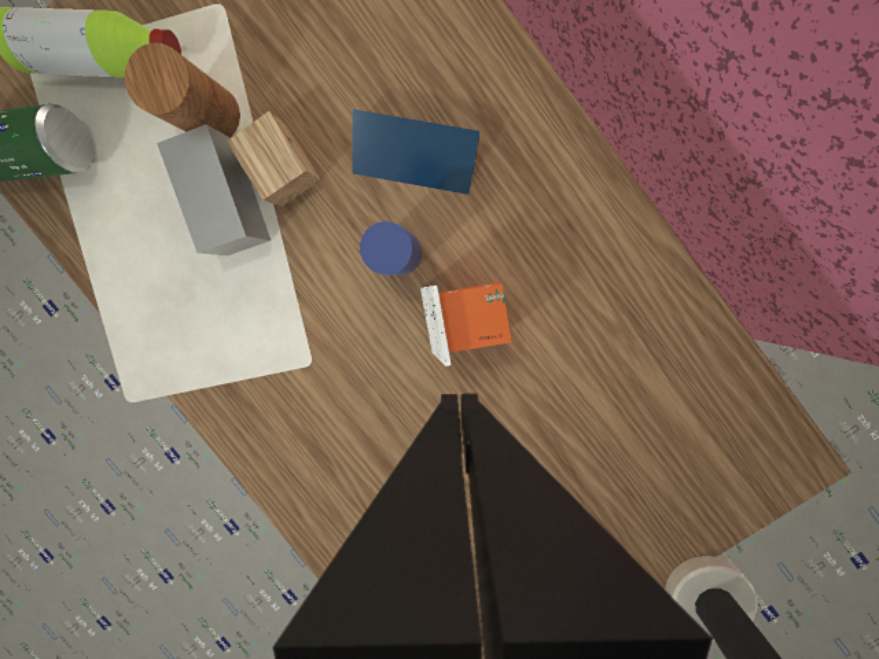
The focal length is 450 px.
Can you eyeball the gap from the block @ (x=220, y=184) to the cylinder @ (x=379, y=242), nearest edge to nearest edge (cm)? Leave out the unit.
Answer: 12.0
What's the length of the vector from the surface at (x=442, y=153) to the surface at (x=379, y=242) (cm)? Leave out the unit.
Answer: 12.4
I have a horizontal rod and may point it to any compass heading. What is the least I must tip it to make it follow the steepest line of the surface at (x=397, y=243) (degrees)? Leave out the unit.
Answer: 0
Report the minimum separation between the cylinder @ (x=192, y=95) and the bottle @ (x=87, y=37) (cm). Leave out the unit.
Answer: 1.7
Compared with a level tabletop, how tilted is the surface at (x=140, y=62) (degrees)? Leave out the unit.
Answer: 0
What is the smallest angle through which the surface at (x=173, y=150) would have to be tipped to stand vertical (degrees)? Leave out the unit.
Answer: 90
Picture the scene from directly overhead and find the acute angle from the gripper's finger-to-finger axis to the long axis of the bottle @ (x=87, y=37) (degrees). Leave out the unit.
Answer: 5
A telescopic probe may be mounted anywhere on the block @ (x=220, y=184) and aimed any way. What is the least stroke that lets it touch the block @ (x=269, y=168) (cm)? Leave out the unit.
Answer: 0.8
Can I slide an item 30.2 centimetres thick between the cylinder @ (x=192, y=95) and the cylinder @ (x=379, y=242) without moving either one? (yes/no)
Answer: No.
